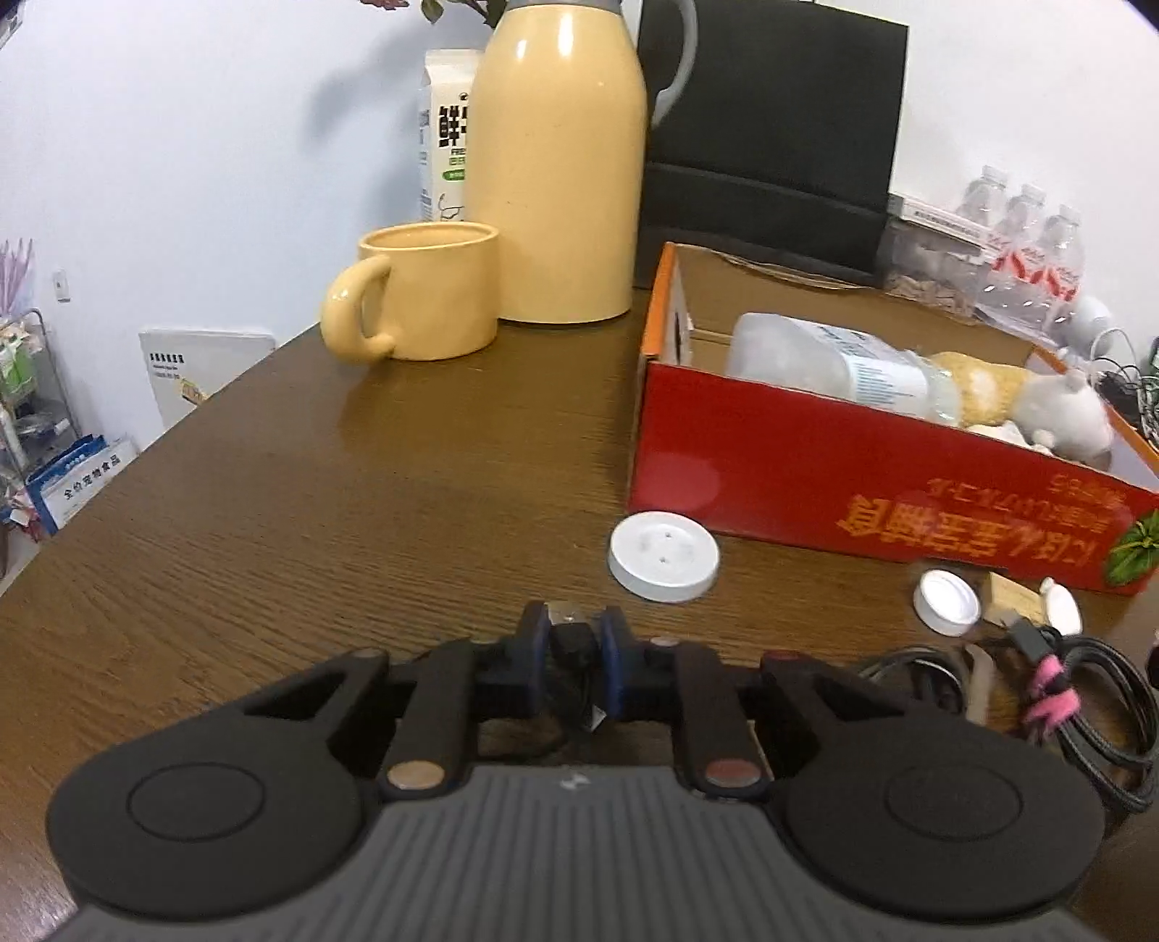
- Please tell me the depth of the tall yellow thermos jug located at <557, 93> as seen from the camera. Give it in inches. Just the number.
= 11.6
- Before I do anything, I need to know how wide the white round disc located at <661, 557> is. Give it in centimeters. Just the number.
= 4.0
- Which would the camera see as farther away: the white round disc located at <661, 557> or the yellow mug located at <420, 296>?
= yellow mug
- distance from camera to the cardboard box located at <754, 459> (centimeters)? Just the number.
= 18.9
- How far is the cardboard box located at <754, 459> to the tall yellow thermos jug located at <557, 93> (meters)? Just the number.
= 0.286
